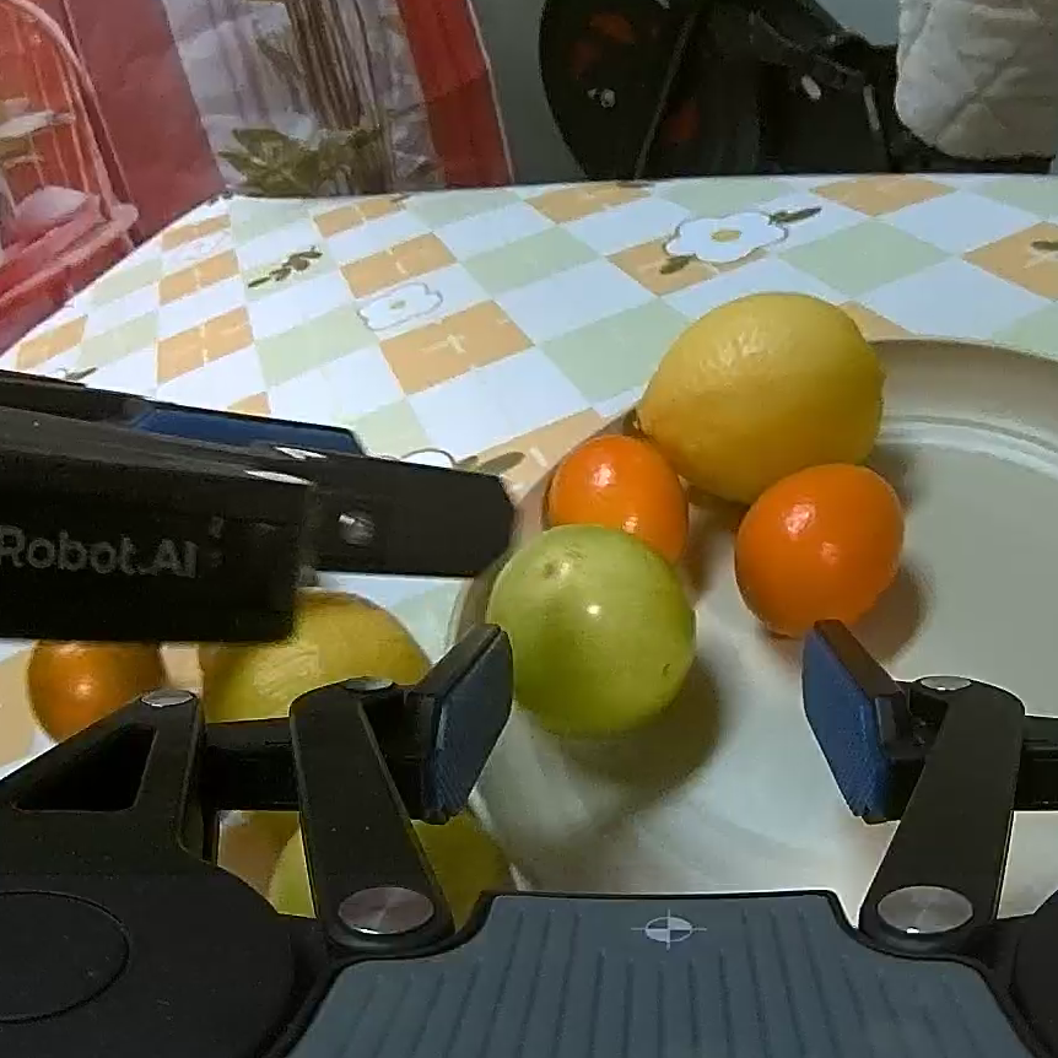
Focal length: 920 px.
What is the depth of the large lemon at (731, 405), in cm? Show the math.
Actual span ≈ 6.2 cm
Endpoints: (648, 435), (874, 354)
Apparent span = √((874 - 648)² + (435 - 354)²) = 240 px
Distance = focal length · actual span / apparent span = 920 · 6.2 / 240 = 23.8 cm
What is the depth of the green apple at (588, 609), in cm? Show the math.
Actual span ≈ 4.3 cm
Endpoints: (559, 527), (631, 728)
Apparent span = √((631 - 559)² + (728 - 527)²) = 214 px
Distance = focal length · actual span / apparent span = 920 · 4.3 / 214 = 18.5 cm
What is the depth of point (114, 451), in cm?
8.1
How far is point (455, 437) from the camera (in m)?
0.317
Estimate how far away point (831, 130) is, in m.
1.090
